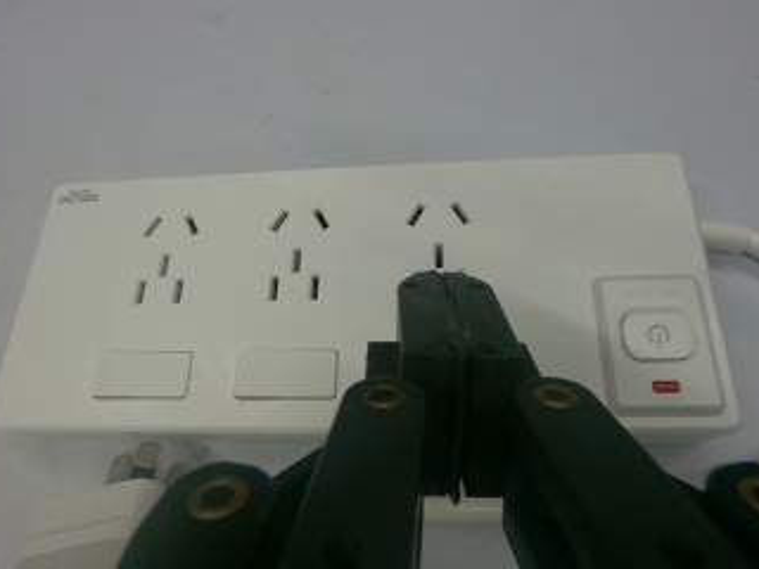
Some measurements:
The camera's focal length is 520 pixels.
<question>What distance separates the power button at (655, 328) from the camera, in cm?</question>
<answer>14.0 cm or so.</answer>
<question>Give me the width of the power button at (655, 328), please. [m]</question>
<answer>Somewhere near 0.018 m.</answer>
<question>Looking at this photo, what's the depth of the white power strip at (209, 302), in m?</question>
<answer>Depth: 0.160 m.</answer>
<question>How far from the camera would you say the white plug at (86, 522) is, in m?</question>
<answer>The camera is 0.130 m from the white plug at (86, 522).</answer>
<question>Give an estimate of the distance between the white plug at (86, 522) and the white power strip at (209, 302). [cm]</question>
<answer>Looks like 6.6 cm.</answer>
